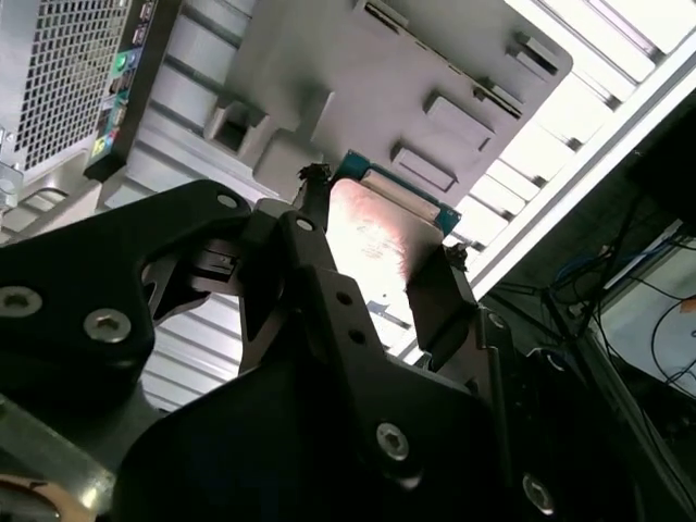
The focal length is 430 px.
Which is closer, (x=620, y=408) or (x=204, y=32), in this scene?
(x=204, y=32)

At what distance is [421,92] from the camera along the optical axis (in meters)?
0.33

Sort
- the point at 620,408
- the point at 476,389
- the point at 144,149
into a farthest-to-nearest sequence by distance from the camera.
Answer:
the point at 620,408
the point at 144,149
the point at 476,389

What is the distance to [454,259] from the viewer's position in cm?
14.4

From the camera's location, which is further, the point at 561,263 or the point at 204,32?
the point at 561,263

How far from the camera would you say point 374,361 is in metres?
0.07

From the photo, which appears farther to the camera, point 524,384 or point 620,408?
point 620,408

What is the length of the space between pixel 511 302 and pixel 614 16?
113.8 cm

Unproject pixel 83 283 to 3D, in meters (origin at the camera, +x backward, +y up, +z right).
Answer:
(-0.068, -0.004, -0.042)

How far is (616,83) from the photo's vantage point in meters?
0.33

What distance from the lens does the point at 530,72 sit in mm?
320

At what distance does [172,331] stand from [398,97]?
354 millimetres

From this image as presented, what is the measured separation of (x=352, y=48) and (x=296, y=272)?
10.89 inches

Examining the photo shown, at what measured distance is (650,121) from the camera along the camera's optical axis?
13.44 inches

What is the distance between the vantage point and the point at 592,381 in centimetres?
110.2

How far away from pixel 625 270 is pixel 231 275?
126.4 cm

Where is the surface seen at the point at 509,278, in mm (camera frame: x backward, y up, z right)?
(-1416, -66, 537)

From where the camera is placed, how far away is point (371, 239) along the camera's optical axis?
147mm

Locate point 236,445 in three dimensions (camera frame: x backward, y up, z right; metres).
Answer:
(-0.060, -0.026, -0.015)

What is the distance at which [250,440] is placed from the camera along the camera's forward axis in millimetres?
61

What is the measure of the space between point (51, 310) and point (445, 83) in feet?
1.06

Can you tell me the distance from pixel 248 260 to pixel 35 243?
0.04m

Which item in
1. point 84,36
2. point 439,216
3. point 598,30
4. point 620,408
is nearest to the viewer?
point 439,216
